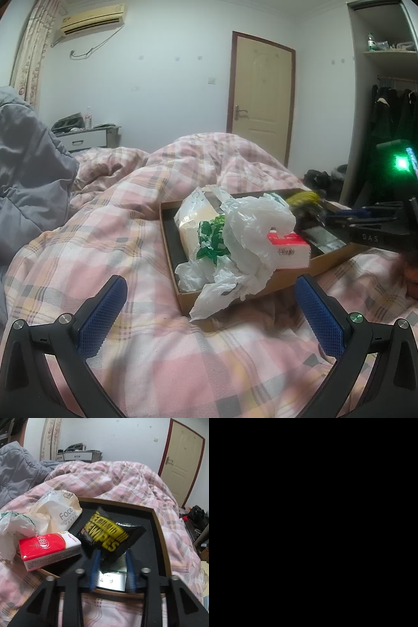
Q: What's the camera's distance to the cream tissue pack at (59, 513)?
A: About 0.200 meters
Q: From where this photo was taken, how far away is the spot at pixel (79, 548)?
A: About 0.157 meters
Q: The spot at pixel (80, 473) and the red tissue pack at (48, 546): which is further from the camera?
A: The spot at pixel (80, 473)
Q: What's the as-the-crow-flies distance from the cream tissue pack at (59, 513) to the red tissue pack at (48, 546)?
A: About 0.096 meters
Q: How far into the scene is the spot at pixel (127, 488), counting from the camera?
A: About 0.416 meters
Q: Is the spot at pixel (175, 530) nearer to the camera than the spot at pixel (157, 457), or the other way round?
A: The spot at pixel (175, 530)
